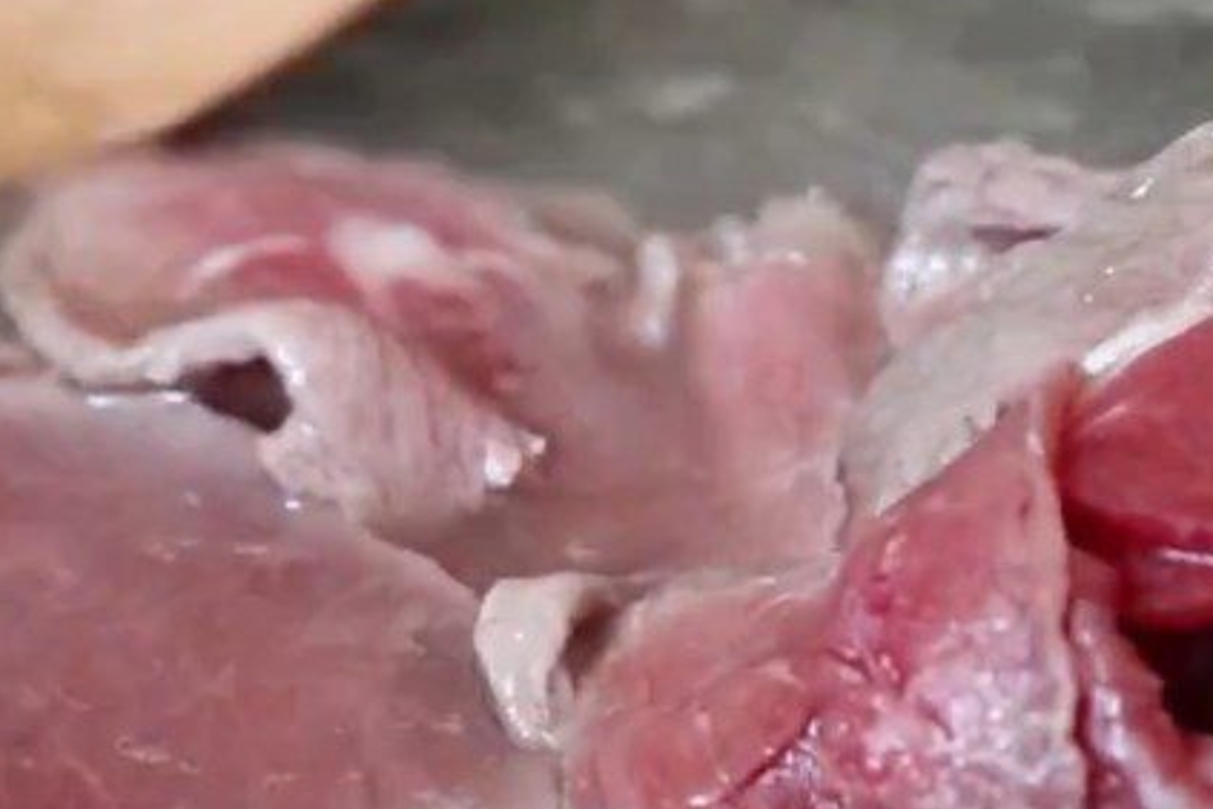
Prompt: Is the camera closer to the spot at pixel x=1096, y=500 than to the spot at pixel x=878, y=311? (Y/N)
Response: Y.

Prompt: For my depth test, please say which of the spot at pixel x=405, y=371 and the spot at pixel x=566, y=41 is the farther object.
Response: spot at pixel x=566, y=41

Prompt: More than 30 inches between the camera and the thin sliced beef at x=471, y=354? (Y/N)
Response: N.

